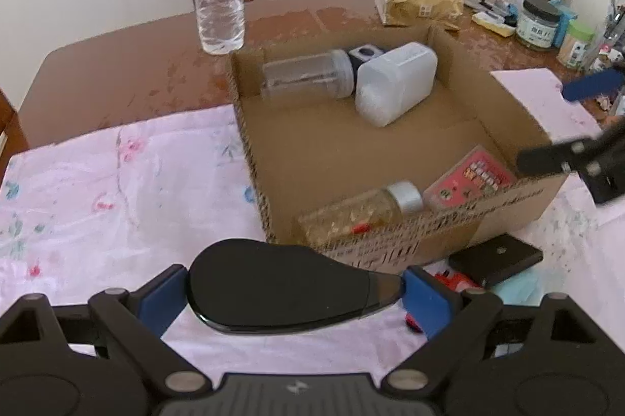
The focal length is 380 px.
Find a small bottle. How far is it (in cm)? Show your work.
Position in the image: (364, 212)
Edge pixels: (293, 234), (420, 195)
Apparent size = sqrt((420 - 293)^2 + (234 - 195)^2) = 133 px
Physical size: about 9.6 cm
Distance = focal length * physical size / apparent size = 380 * 9.6 / 133 = 27.4 cm
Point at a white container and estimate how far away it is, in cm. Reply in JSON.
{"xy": [397, 79], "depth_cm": 33.4}
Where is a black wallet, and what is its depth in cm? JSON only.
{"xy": [491, 262], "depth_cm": 25.9}
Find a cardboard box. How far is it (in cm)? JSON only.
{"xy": [310, 157], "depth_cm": 34.7}
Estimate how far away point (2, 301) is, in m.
0.255
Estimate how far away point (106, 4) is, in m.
1.056
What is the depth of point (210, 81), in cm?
45.9
